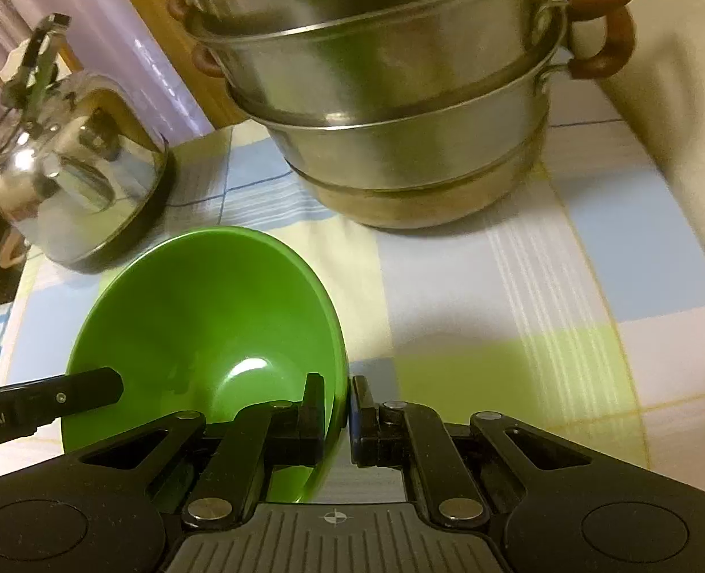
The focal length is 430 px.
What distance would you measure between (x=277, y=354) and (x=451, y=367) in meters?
0.160

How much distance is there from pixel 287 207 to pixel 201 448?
1.213 ft

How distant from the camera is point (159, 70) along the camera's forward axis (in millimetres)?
1218

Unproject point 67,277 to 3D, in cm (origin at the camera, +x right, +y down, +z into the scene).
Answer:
(-38.9, -1.2, 49.2)

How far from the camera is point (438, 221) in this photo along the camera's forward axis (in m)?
0.335

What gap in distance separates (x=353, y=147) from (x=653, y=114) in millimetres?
313

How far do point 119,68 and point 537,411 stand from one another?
1558 mm

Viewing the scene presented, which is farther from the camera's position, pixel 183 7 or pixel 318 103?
pixel 183 7

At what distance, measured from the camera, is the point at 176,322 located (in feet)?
0.630

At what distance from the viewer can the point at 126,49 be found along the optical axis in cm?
113.0

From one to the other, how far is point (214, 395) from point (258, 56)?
191 millimetres

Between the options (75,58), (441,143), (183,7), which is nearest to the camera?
(441,143)

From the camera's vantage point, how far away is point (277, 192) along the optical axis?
448 millimetres

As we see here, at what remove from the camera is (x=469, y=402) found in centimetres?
29.1

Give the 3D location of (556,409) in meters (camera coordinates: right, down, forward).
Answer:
(0.144, 0.086, 0.269)

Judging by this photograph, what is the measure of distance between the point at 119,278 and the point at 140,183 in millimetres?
325

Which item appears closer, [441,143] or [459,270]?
[441,143]

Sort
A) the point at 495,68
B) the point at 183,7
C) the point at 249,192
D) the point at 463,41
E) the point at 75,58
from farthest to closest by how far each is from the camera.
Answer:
the point at 75,58 > the point at 249,192 > the point at 183,7 > the point at 495,68 > the point at 463,41

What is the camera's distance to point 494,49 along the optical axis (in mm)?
214

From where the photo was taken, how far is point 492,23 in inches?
7.83

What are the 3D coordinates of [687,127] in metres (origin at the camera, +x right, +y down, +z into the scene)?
(0.298, -0.138, 0.271)

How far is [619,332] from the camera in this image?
278 mm

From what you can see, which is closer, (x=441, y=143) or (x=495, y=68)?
(x=495, y=68)
